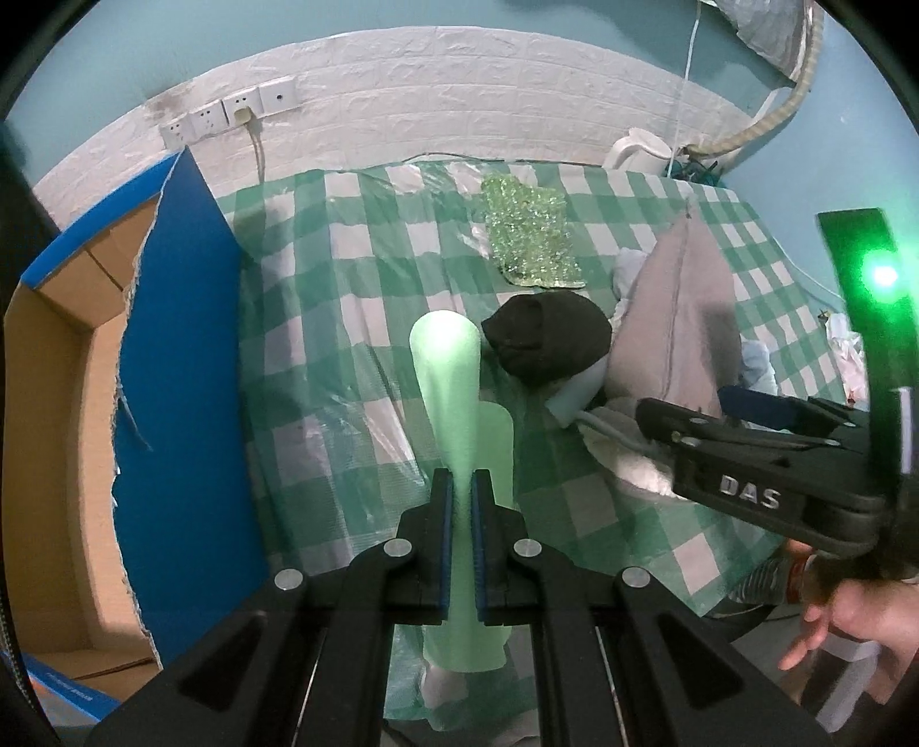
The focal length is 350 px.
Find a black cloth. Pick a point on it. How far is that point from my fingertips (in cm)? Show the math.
Where the fingertips would meet: pixel (456, 479), depth ~ 13.1 cm
Black cloth: pixel (547, 335), depth ~ 18.4 cm
Ahead = object depth - fingertip depth = 18.4 - 13.1 = 5.3 cm
Right of the fingertips ~ 4.9 cm
Down from the fingertips ~ -6.2 cm
Straight-line distance = sqrt(ahead**2 + right**2 + down**2) = sqrt(5.3**2 + 4.9**2 + (-6.2)**2) = 9.5 cm
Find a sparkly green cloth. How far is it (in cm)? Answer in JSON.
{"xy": [524, 219], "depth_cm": 25.5}
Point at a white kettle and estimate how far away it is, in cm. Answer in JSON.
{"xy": [643, 151], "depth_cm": 58.7}
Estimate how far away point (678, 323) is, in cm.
17.1
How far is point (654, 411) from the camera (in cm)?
15.0
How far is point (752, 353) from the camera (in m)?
0.212
